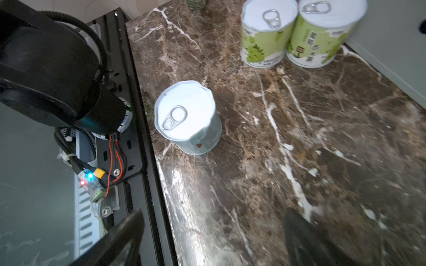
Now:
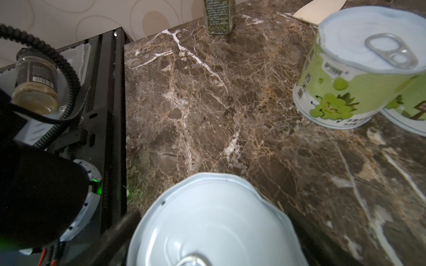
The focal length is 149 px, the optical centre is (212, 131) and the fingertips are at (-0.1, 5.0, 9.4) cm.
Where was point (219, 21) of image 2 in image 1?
[194, 0]
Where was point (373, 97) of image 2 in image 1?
[266, 45]
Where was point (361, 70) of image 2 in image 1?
[255, 30]
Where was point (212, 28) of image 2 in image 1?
[190, 5]
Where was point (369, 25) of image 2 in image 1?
[266, 5]
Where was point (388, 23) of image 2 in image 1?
[274, 3]
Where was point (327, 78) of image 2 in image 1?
[246, 37]
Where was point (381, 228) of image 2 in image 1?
[270, 111]
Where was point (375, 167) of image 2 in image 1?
[275, 85]
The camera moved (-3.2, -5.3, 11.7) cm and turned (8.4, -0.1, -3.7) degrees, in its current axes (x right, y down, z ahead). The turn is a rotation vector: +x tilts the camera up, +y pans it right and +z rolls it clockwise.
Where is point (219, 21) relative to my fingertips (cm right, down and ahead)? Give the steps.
Same point in image 1: (194, 0)
Lens distortion: small
Corrected for the turn = (194, 0) rotated by (-8.4, 0.1, 3.7) degrees = (203, 34)
Parallax in x = 203 - 219 = -16 px
Pixels from centre = 203 - 212 = -9 px
Depth = (focal length * move right - pixels from centre * move ahead) / parallax = (149 * (-3.2) - (-9) * 11.7) / (-16) = (-476.8 - (-105.3)) / (-16) = -371.5 / (-16) = 23.2 cm
Right of the camera ≈ 1.0 cm
Down from the camera ≈ -16.0 cm
Offset = (right, down, depth) - fingertips = (1.0, -16.0, 23.2) - (-0.1, 5.0, 9.4) = (1.1, -21.0, 13.8) cm
Would closing now pinch that exact spot? no
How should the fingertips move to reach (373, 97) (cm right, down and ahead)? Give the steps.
Same point in image 1: (266, 45)
Lens distortion: small
Corrected for the turn = (266, 45) rotated by (-8.4, 0.1, 3.7) degrees = (267, 75)
Parallax in x = 267 - 373 = -106 px
Pixels from centre = 267 - 212 = 55 px
Depth = (focal length * move right - pixels from centre * move ahead) / parallax = (149 * (-3.2) - 55 * 11.7) / (-106) = (-476.8 - 643.5) / (-106) = -1120.3 / (-106) = 10.6 cm
Right of the camera = (x - centre x) * depth / focal length = (373 - 212) * 10.6 / 149 = 11.5 cm
Down from the camera = (y - centre y) * depth / focal length = (97 - 131) * 10.6 / 149 = -2.4 cm
Offset = (right, down, depth) - fingertips = (11.5, -2.4, 10.6) - (-0.1, 5.0, 9.4) = (11.6, -7.4, 1.2) cm
Would closing now pinch that exact spot? no
